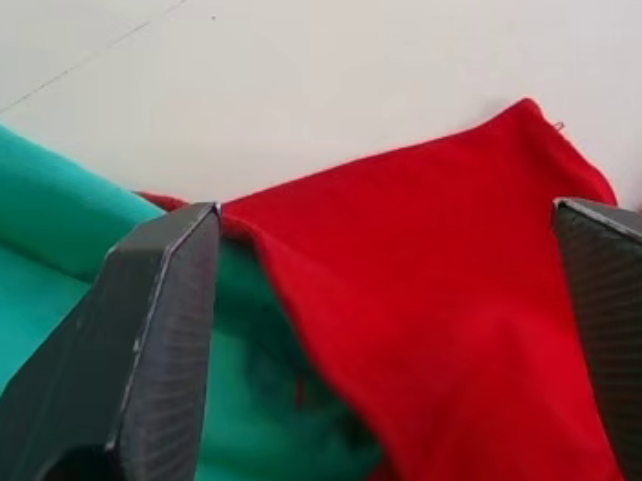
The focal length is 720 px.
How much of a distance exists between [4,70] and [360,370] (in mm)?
115

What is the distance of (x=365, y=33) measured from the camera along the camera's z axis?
7.92 inches

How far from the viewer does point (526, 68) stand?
0.209 meters

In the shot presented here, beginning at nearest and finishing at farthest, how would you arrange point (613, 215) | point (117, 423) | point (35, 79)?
point (117, 423)
point (613, 215)
point (35, 79)

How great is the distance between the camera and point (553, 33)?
0.719ft

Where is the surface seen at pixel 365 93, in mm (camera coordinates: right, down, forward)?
(12, -40, 192)

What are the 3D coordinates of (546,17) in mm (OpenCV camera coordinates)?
(71, -71, 222)

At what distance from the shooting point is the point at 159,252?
2.94 inches

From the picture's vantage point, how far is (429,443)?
0.111 m

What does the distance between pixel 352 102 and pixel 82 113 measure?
0.226 feet

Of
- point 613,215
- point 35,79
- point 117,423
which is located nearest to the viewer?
point 117,423

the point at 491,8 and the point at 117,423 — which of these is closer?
the point at 117,423

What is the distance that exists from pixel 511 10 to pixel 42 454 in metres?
0.202

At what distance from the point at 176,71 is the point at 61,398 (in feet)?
0.435

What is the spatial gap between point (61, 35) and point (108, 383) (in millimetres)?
141

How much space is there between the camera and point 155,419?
0.068 metres

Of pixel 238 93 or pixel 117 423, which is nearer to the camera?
pixel 117 423

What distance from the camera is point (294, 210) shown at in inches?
6.56

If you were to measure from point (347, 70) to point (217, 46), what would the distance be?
1.41 inches

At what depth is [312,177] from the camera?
173mm

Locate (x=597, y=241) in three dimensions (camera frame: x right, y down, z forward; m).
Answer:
(0.033, 0.000, 0.086)

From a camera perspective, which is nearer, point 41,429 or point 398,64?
point 41,429

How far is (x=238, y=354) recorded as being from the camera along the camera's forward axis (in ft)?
0.399
